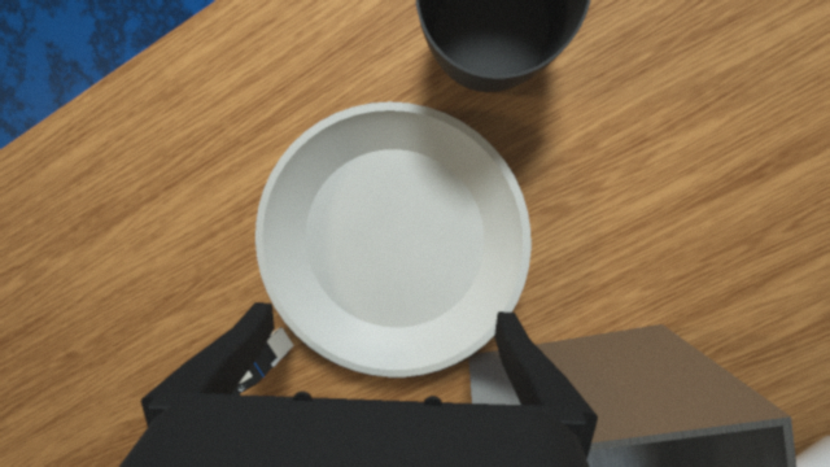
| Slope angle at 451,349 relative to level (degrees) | 41 |
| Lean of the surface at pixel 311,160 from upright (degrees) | 51 |
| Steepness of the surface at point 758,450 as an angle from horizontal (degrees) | 90 |
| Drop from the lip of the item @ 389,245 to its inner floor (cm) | 2 |
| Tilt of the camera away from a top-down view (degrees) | 9 |
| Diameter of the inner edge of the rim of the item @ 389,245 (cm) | 17 |
